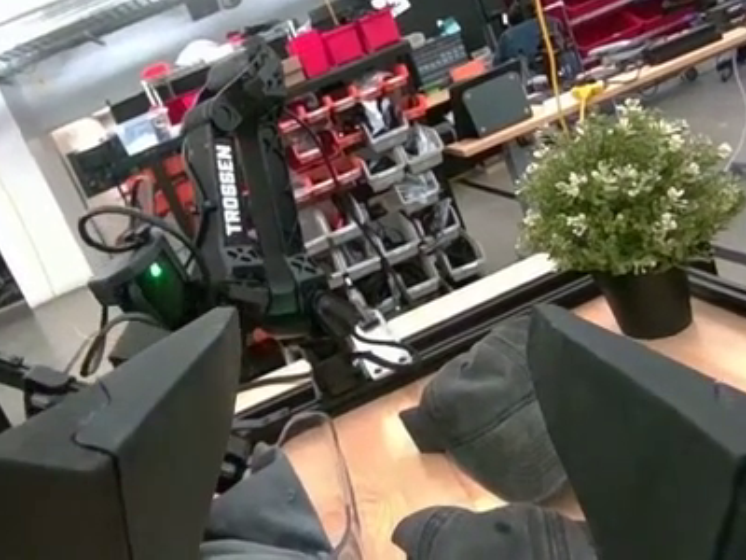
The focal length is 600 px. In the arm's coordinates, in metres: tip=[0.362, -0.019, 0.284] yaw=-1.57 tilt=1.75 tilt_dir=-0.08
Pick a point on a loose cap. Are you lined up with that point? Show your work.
Loose cap: pixel (506, 402)
Spot straight below the gripper: below the image
Offset right in the image ≈ 0.055 m
Offset up in the image ≈ 0.353 m
Image right, in the arm's axes = (cos(yaw), sin(yaw)) = (cos(-1.57), sin(-1.57)) = (0.001, -1.000)
Image up, in the arm's axes = (-sin(yaw), cos(yaw)) = (1.000, 0.001)
Move = offset right · image right + offset up · image up = 0.055 · (0.001, -1.000) + 0.353 · (1.000, 0.001) = (0.353, -0.055) m
Target = tip + move = (0.362, -0.019) + (0.353, -0.055) = (0.715, -0.074) m
Length of the move = √(0.353² + (-0.055)²) = 0.357 m
Lined up (within 0.02 m)? 0.357 ≥ 0.02, so no
